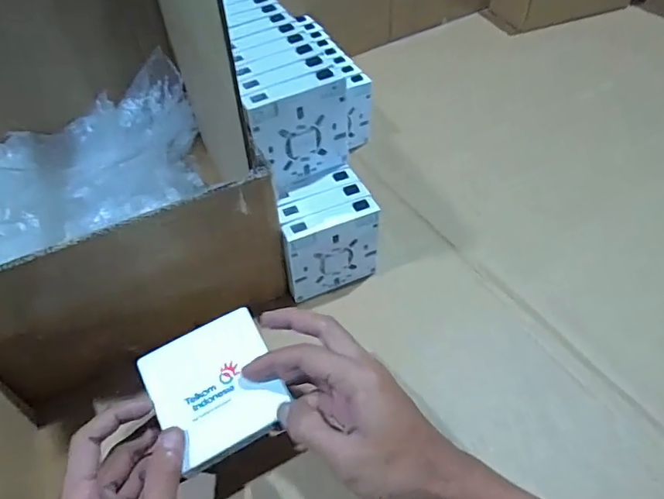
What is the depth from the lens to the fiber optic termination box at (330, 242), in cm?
44.8
